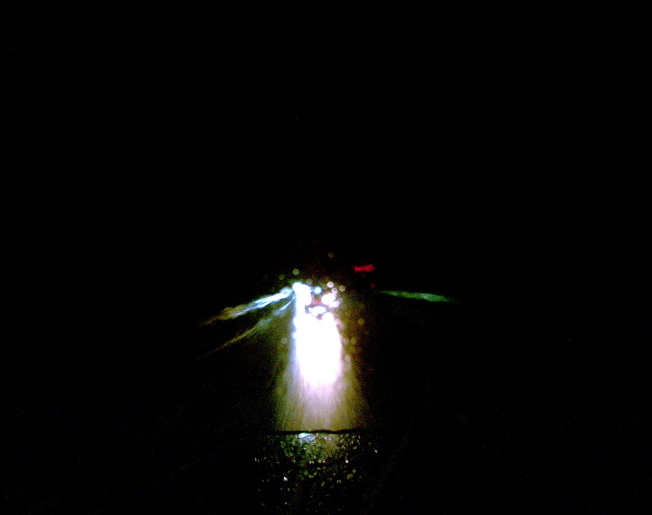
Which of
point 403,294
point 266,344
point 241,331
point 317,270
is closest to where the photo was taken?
point 266,344

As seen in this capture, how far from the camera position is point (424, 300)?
17.2m

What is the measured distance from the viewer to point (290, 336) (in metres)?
9.24

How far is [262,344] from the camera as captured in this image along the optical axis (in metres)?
7.95

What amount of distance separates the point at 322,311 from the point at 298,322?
5.16 meters

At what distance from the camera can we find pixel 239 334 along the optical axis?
957 cm

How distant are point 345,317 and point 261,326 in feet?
14.0

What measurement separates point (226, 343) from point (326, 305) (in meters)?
9.95

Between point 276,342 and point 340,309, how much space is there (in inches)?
395

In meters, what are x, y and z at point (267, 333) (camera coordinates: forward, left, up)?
(9.85, 2.02, -2.64)

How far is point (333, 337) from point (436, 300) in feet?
30.0

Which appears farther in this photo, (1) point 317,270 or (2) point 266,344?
(1) point 317,270

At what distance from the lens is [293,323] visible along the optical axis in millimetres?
12114

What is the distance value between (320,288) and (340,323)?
5.89 meters

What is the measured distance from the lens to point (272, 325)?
1171 cm

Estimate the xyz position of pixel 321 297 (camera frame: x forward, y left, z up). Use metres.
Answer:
(17.62, 0.25, -2.45)

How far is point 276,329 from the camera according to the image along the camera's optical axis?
35.3 ft

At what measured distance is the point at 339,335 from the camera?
905 centimetres

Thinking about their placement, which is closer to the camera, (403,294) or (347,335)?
(347,335)

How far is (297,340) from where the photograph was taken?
27.9 ft

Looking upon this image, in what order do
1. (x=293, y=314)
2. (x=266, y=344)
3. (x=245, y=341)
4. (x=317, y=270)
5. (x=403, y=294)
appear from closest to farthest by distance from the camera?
(x=266, y=344) < (x=245, y=341) < (x=293, y=314) < (x=317, y=270) < (x=403, y=294)

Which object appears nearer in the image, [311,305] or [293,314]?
[293,314]

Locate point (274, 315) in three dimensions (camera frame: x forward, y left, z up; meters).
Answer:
(14.95, 2.69, -3.02)
